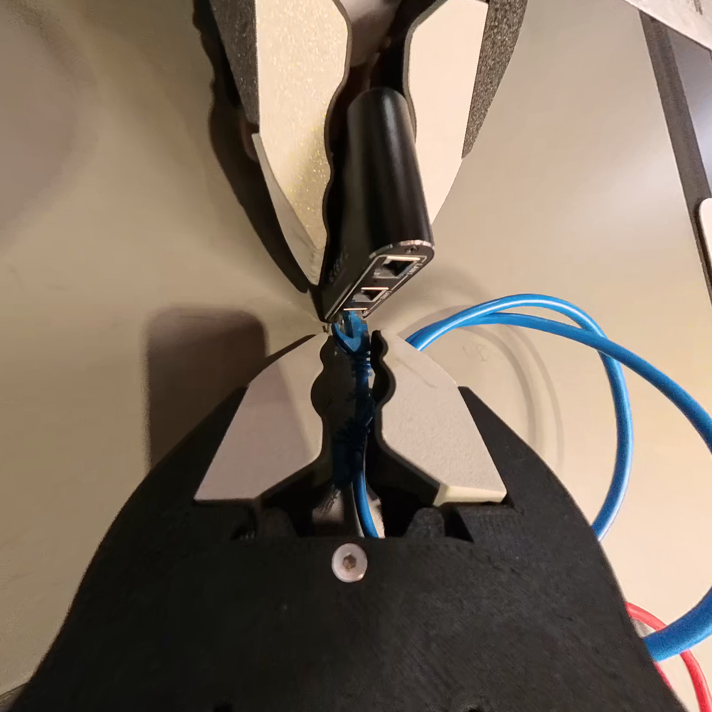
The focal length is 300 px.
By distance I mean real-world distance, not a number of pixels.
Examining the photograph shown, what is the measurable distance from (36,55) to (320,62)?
14.4cm

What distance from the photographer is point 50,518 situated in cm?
10.6

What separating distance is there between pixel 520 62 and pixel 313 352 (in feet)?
1.017

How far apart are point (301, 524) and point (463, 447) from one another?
3.60 inches

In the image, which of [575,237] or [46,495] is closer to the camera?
[46,495]

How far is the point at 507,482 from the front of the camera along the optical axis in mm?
67

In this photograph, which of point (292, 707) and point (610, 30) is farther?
point (610, 30)

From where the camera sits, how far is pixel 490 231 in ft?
0.652

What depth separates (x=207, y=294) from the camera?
5.38 inches

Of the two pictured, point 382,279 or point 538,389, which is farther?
point 538,389

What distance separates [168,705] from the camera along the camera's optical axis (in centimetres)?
3.7

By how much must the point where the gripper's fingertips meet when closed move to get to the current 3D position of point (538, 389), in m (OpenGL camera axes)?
(0.115, -0.030, -0.042)

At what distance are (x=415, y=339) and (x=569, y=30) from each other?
1.186 ft

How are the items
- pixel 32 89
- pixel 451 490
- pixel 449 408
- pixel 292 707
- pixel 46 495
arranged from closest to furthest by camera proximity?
pixel 292 707 < pixel 451 490 < pixel 449 408 < pixel 46 495 < pixel 32 89

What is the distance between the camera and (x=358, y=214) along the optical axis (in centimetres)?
9.3

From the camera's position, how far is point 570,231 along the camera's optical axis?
0.223m

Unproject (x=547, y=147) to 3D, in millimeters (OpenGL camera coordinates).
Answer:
(150, 163, -233)

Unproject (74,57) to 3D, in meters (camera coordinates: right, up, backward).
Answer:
(-0.129, 0.137, -0.137)

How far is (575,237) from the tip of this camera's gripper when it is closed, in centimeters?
20.0

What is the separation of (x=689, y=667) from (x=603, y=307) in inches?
8.35

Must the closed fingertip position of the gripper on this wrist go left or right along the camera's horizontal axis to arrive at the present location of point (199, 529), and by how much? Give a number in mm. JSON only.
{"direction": "left", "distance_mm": 30}

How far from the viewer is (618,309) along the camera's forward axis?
0.735 ft

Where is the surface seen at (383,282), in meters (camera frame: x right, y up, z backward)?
(0.010, 0.026, -0.104)

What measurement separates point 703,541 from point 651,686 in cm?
27.1

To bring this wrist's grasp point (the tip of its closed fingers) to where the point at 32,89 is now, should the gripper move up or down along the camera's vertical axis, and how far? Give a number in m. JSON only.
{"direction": "up", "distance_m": 0.107}

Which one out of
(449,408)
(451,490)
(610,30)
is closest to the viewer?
(451,490)

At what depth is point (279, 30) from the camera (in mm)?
86
